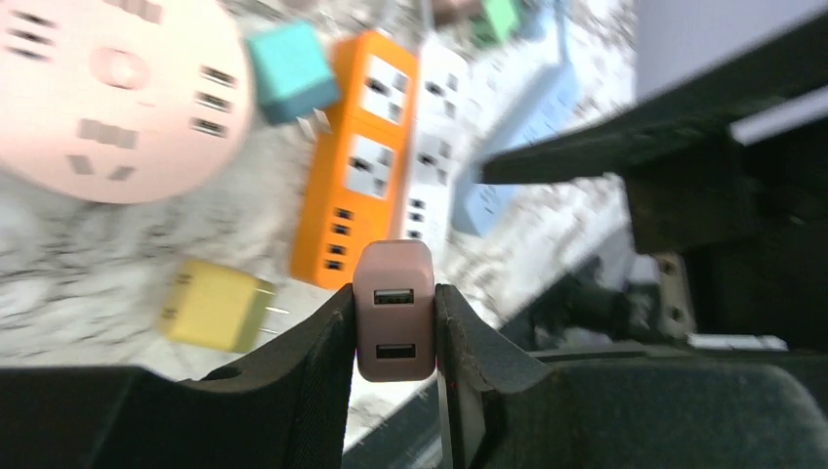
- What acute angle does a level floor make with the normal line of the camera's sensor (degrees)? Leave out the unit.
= 43
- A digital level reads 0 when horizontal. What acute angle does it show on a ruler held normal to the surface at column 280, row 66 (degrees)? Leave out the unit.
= 85
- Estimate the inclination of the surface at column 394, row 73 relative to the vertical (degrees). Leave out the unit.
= 89
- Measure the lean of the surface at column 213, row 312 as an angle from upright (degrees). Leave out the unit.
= 86
